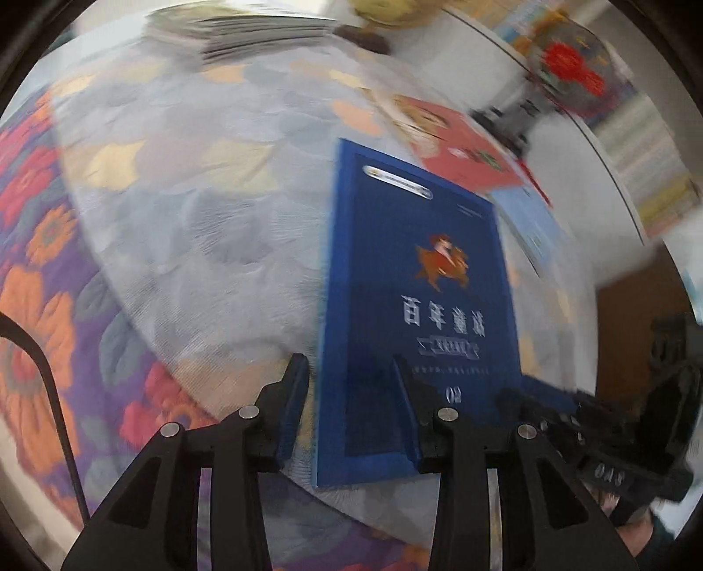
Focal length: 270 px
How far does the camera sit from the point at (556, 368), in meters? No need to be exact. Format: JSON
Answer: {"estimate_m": 0.27}
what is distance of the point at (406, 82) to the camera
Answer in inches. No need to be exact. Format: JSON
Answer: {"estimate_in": 15}
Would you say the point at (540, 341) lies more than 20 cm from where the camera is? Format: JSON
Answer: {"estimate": true}
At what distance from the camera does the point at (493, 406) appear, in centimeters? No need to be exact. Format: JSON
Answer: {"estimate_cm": 16}
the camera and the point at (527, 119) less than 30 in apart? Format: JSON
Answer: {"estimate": true}
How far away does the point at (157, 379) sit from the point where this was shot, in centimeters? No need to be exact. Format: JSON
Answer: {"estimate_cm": 12}
